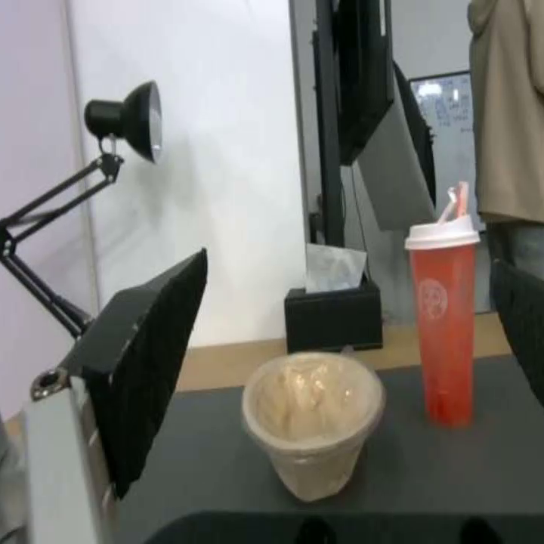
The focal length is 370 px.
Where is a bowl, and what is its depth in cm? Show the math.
Position in the image: (312, 419)
Edges: (276, 474), (337, 353)
Size in the image = √((337 − 276)² + (474 − 353)²) = 136 px
Physical size ≈ 16.4 cm
Distance from the camera = focal length × physical size / size in the image = 370 × 16.4 / 136 = 44.6 cm
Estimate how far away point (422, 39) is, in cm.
293.0
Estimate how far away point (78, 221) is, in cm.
88.4
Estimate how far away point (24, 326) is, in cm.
89.4
